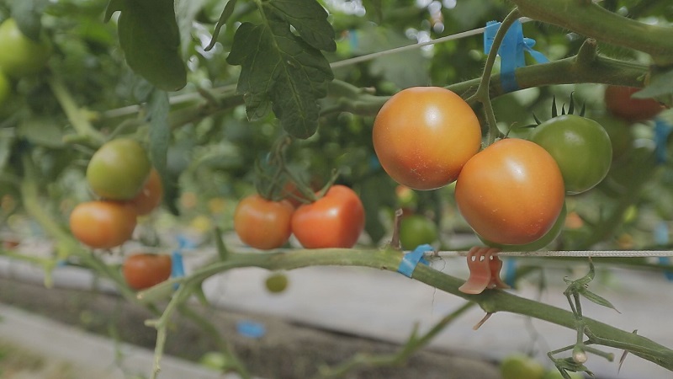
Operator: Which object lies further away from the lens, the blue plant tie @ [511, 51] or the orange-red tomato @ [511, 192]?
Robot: blue plant tie
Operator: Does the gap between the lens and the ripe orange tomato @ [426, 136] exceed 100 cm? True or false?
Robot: false
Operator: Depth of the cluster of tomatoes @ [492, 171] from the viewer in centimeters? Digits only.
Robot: 45.8
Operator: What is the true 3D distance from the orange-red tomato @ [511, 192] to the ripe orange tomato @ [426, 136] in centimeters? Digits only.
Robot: 6.5
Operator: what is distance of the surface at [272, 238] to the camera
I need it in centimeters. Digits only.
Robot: 70.4
